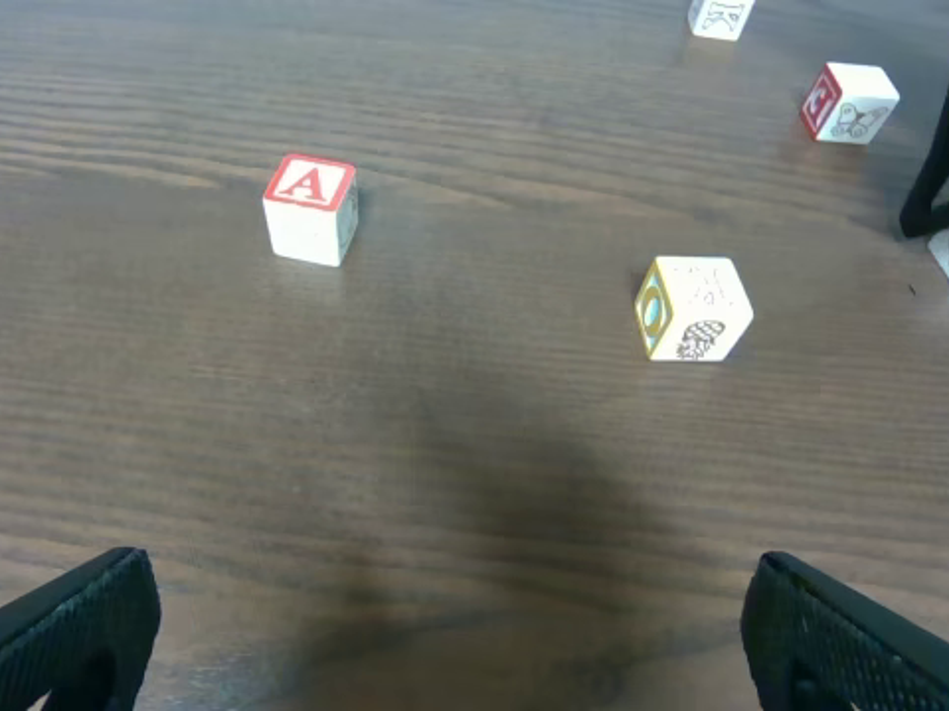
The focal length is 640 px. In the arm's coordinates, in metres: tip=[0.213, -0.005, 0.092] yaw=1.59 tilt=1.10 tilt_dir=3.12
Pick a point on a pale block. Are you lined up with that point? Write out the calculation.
Pale block: pixel (311, 194)
Going straight down, the gripper lands at: (415, 698)
Gap right in the picture ~ -0.048 m
Gap up in the picture ~ 0.171 m
Picture right, in the arm's axes = (cos(yaw), sin(yaw)) = (cos(1.59), sin(1.59)) = (-0.019, 1.000)
Picture up, in the arm's axes = (-sin(yaw), cos(yaw)) = (-1.000, -0.019)
Move = gap right * picture right + gap up * picture up = -0.048 * (-0.019, 1.000) + 0.171 * (-1.000, -0.019) = (-0.170, -0.051) m
New position = tip + move = (0.213, -0.005) + (-0.170, -0.051) = (0.043, -0.056) m
Distance to move = sqrt((-0.170)**2 + (-0.051)**2) = 0.177 m
Lined up (within 0.02 m)? 0.177 >= 0.02, so no
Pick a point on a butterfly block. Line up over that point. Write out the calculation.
Butterfly block: pixel (692, 309)
Going straight down, the gripper lands at: (415, 698)
Gap right in the picture ~ 0.094 m
Gap up in the picture ~ 0.121 m
Picture right, in the arm's axes = (cos(yaw), sin(yaw)) = (cos(1.59), sin(1.59)) = (-0.019, 1.000)
Picture up, in the arm's axes = (-sin(yaw), cos(yaw)) = (-1.000, -0.019)
Move = gap right * picture right + gap up * picture up = 0.094 * (-0.019, 1.000) + 0.121 * (-1.000, -0.019) = (-0.123, 0.092) m
New position = tip + move = (0.213, -0.005) + (-0.123, 0.092) = (0.090, 0.087) m
Distance to move = sqrt((-0.123)**2 + 0.092**2) = 0.154 m
Lined up to begin with (within 0.02 m)? 0.154 >= 0.02, so no
